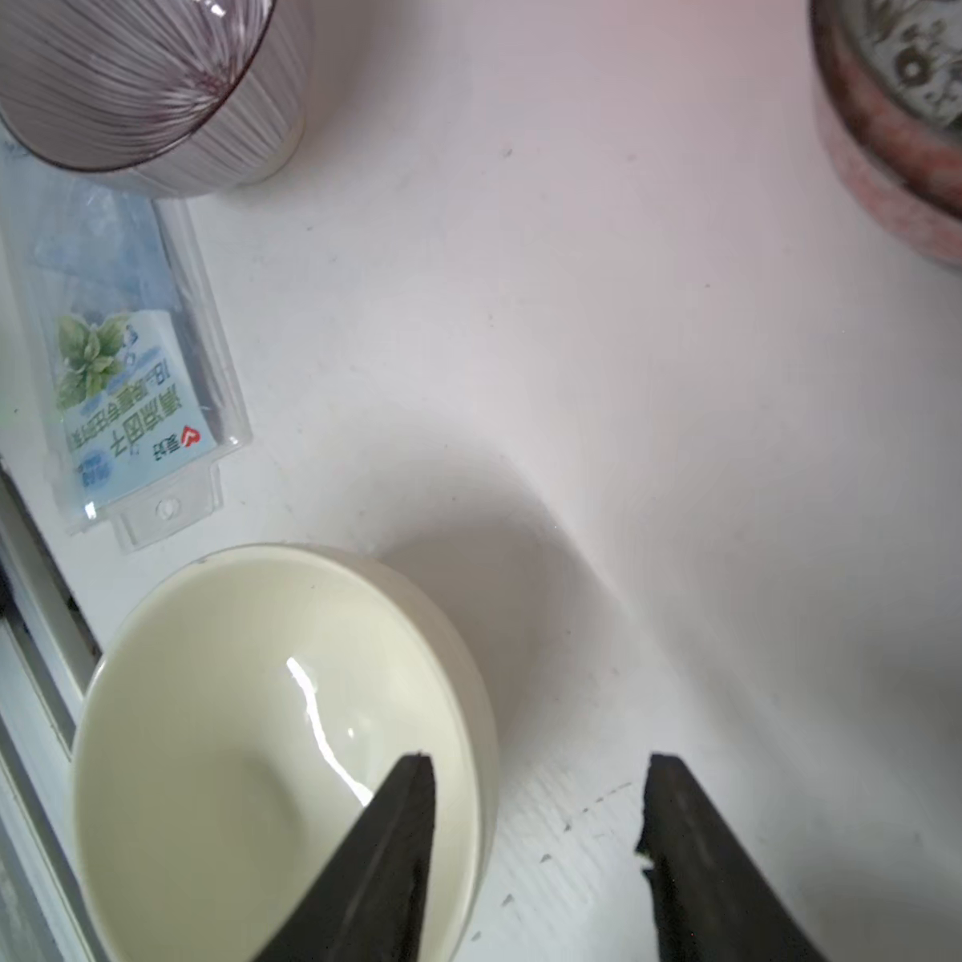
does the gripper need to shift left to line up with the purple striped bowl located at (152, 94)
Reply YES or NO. YES.
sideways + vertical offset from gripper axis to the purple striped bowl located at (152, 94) Left: 5.9 inches, up: 4.7 inches.
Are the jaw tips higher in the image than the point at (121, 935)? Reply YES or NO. YES.
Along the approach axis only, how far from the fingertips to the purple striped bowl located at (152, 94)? ~7.4 inches.
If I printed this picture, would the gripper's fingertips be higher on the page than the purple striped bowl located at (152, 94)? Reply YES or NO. NO.
